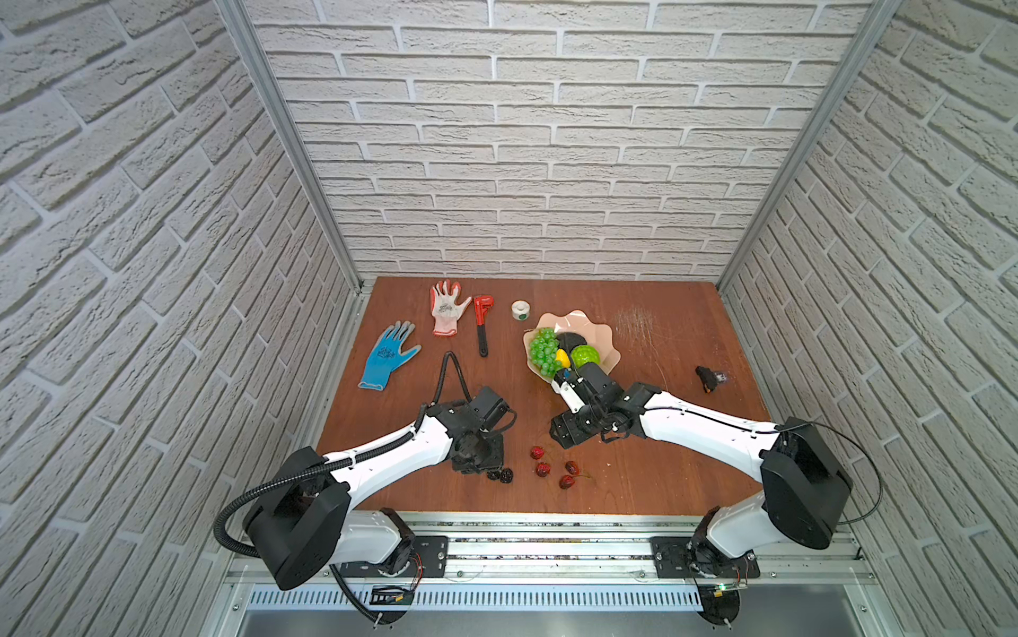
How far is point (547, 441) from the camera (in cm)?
91.5
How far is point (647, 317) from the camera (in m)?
1.168
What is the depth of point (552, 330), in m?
1.058
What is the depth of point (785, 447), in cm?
49.0
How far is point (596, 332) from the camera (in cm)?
106.8
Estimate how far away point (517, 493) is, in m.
0.834
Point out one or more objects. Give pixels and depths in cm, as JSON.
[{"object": "dark avocado", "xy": [569, 341], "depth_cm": 103.1}, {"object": "red cherry pair", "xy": [537, 453], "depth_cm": 87.3}, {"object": "white tape roll", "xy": [521, 309], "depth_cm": 114.9}, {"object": "red white work glove", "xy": [447, 308], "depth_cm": 116.1}, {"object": "black utility knife", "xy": [709, 379], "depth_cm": 101.5}]
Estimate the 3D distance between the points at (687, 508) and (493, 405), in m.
0.499
